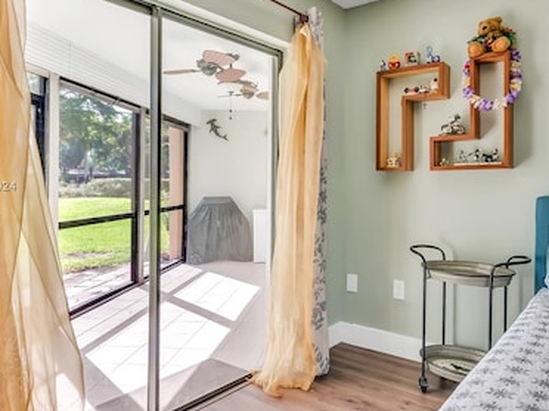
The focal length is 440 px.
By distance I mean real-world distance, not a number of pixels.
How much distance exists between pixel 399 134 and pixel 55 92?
1978mm

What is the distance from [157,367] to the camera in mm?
2181

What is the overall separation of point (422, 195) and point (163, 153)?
1620 mm

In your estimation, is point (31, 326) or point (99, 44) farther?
point (99, 44)

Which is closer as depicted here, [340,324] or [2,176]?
[2,176]

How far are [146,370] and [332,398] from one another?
975 mm

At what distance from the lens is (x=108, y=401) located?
2.06 meters

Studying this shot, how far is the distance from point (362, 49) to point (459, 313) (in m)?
1.85

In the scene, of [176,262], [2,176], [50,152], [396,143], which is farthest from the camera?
[396,143]

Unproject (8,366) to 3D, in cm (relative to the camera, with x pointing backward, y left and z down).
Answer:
(-138, 79, 48)

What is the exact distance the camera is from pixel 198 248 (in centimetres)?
241

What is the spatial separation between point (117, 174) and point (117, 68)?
0.49 m

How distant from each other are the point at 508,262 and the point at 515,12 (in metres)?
1.40

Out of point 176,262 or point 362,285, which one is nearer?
point 176,262

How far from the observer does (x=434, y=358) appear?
257 centimetres

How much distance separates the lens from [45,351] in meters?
1.46

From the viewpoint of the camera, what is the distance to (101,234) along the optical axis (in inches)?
79.9

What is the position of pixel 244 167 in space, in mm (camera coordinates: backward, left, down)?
(-2644, 175, -233)

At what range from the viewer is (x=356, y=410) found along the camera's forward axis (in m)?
2.26

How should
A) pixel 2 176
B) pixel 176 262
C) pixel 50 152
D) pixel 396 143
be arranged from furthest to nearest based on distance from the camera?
pixel 396 143
pixel 176 262
pixel 50 152
pixel 2 176

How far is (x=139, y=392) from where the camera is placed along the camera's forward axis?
2.17 metres

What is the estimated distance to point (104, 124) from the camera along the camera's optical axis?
6.53ft

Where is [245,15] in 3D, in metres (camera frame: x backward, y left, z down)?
(-2.37, 0.15, -1.04)
